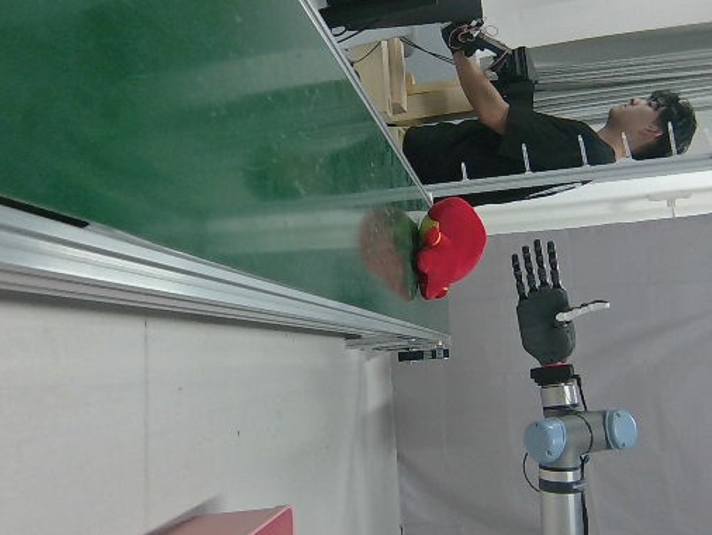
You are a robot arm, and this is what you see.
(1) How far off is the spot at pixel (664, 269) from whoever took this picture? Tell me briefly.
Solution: Around 160.9 cm.
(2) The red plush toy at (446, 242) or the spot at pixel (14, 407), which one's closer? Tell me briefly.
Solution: Looks like the spot at pixel (14, 407).
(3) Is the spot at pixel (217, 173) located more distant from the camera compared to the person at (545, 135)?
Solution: no
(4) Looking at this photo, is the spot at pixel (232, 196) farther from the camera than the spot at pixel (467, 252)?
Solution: no
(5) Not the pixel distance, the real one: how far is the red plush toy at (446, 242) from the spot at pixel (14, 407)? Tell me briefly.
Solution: My estimate is 74.1 cm.
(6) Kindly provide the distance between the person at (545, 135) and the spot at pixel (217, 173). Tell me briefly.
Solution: About 167.5 cm apart.
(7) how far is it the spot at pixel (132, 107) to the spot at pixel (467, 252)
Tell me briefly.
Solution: Somewhere around 87.4 cm.
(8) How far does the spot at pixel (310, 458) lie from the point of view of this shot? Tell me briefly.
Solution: Approximately 107.4 cm.
